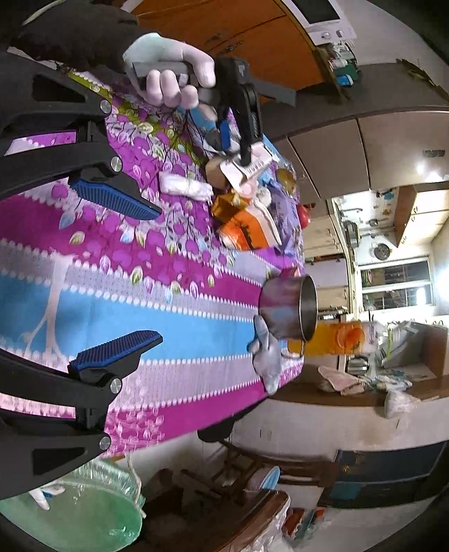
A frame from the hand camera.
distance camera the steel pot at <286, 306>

About 35.8 centimetres from the camera.

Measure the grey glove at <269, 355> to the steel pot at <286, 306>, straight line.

Best guess: 9.3 centimetres.

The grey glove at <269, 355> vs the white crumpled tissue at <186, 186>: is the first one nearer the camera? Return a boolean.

false

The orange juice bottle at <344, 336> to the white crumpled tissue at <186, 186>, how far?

That's roughly 44.7 centimetres.

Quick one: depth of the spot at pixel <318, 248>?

Its depth is about 218.5 centimetres.

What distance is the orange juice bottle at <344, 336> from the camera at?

40.4 centimetres.

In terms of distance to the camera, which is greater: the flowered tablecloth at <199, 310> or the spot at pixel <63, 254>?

The flowered tablecloth at <199, 310> is more distant.

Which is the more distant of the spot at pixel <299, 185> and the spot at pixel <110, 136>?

Farther: the spot at pixel <299, 185>

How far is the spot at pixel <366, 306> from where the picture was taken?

The depth is 266.2 centimetres.

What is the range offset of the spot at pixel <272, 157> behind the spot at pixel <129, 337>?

Around 22.1 centimetres, I think.

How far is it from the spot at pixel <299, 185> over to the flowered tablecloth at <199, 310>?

Close to 108.2 centimetres.

